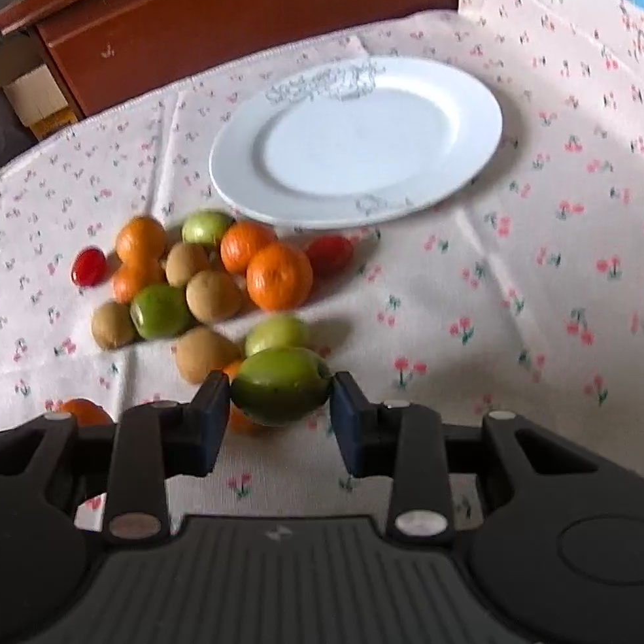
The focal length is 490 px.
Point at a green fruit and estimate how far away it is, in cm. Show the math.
Position in the image: (278, 384)
Opposite edges: (280, 348), (280, 424)
Size in pixels = 424 - 348 = 76 px
True size ≈ 2.3 cm
Depth = focal length * true size / size in pixels = 490 * 2.3 / 76 = 14.8 cm
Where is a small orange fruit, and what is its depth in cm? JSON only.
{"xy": [144, 237], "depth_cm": 29.4}
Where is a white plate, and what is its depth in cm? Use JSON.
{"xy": [380, 136], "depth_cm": 32.3}
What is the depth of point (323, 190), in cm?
30.0
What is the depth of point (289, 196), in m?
0.30
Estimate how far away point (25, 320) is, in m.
0.31
